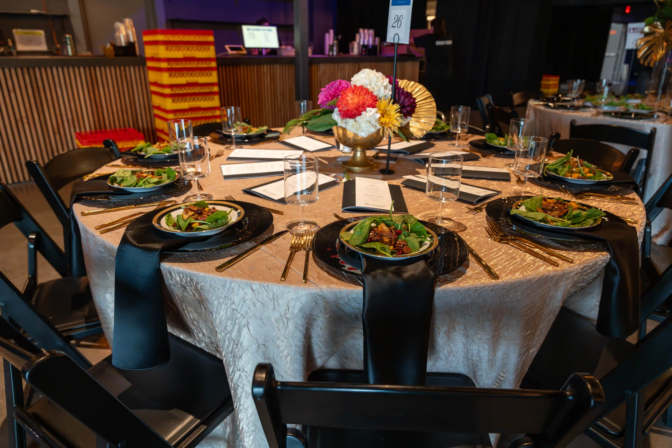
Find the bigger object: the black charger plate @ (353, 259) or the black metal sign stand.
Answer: The black metal sign stand
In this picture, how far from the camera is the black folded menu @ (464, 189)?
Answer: 144.5 centimetres
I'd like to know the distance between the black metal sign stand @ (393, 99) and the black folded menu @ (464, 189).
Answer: 34.4 centimetres
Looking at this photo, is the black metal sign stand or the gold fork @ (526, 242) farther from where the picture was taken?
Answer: The black metal sign stand
